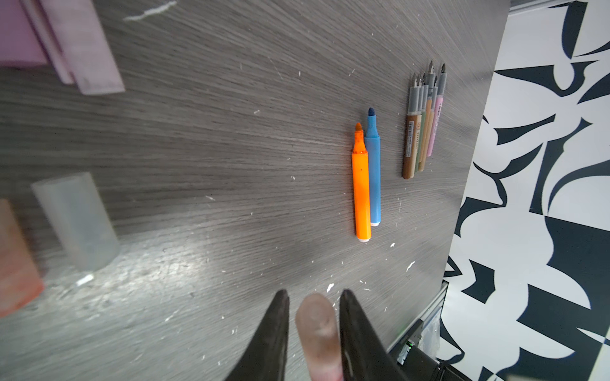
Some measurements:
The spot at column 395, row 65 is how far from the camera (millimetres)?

approx. 230 millimetres

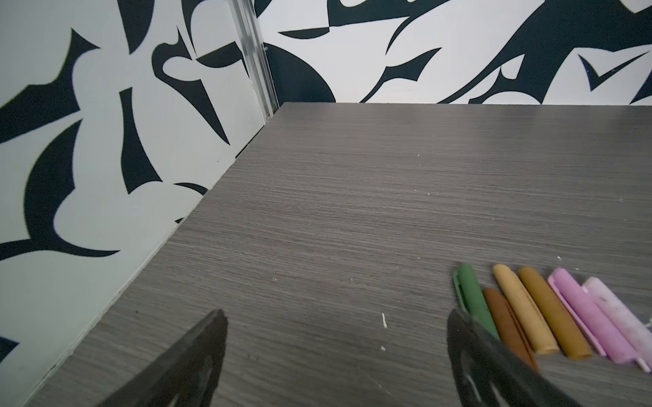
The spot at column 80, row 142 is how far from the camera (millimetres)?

approx. 240 millimetres

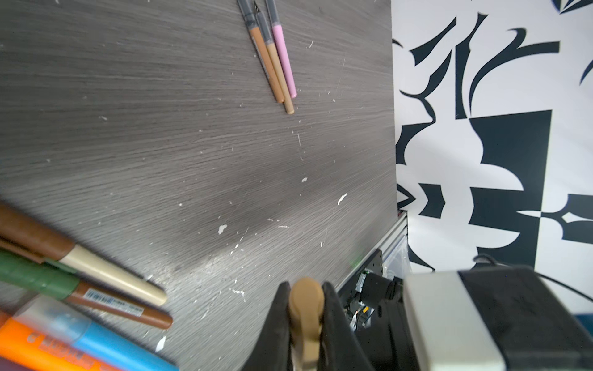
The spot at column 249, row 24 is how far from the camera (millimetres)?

approx. 230 millimetres

